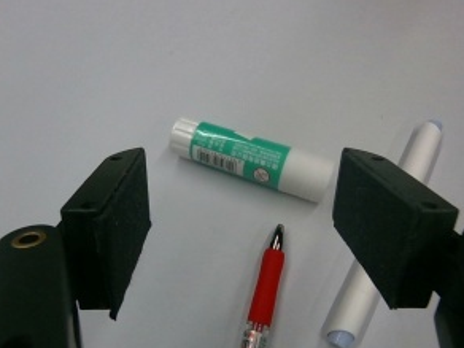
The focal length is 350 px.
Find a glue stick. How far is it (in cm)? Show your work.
Pixel: (272, 164)
Edges: (171, 131), (328, 183)
Apparent span = √((328 − 171)² + (183 − 131)²) = 165 px
True span ≈ 9.6 cm
Distance from the camera = focal length × true span ÷ apparent span = 350 × 9.6 ÷ 165 = 20.4 cm
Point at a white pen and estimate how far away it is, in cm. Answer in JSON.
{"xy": [351, 312], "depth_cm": 16.4}
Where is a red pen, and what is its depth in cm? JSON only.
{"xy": [259, 318], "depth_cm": 16.7}
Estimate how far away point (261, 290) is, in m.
0.17
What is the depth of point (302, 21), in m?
0.28
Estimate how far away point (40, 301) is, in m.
0.06
